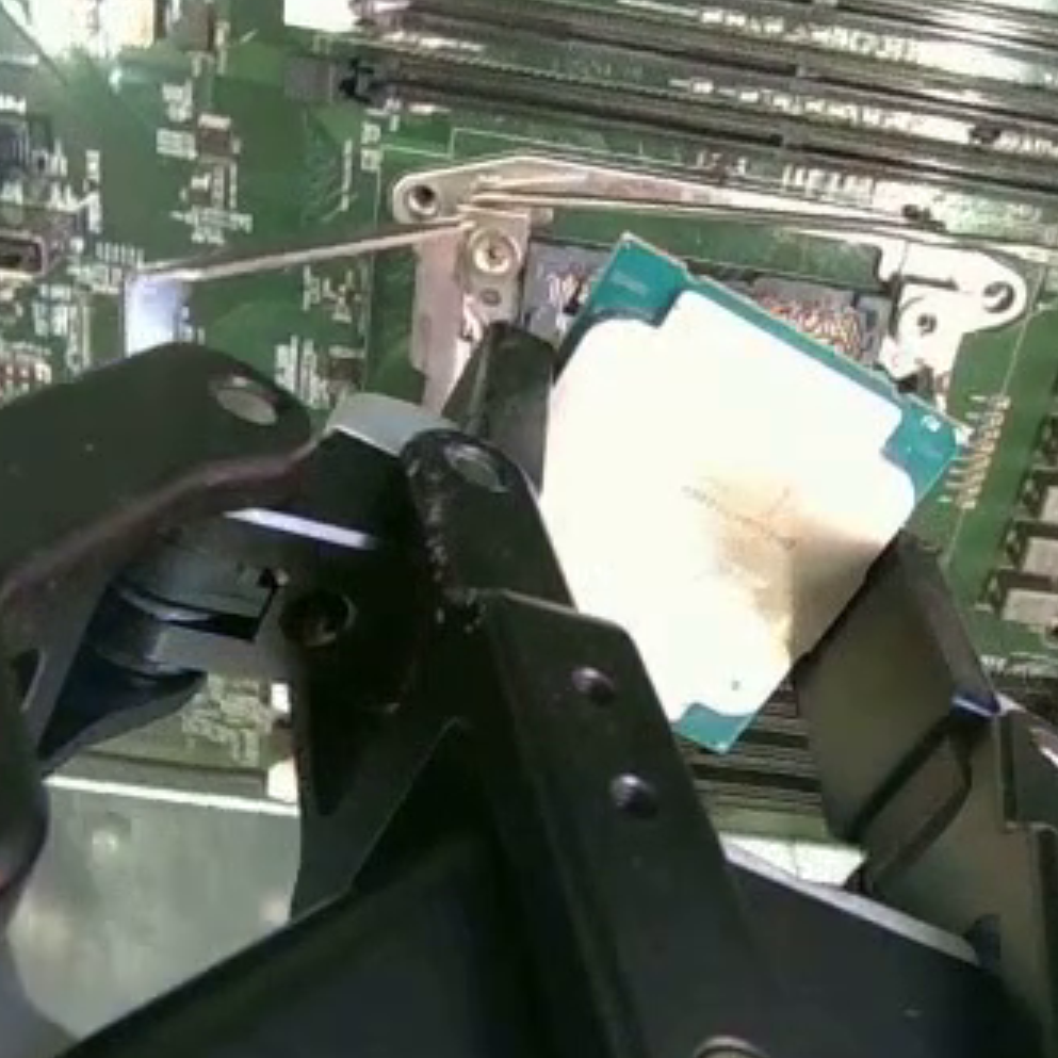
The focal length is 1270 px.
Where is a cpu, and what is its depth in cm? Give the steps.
Location: (730, 519)
Opposite edges: (554, 378), (847, 600)
Span in the image = sqrt((847 - 554)**2 + (600 - 378)**2) = 368 px
True span ~ 4.3 cm
Depth = focal length * true span / span in the image = 1270 * 4.3 / 368 = 14.8 cm
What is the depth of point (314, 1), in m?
0.168
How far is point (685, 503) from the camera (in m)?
0.142
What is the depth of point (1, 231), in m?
0.189
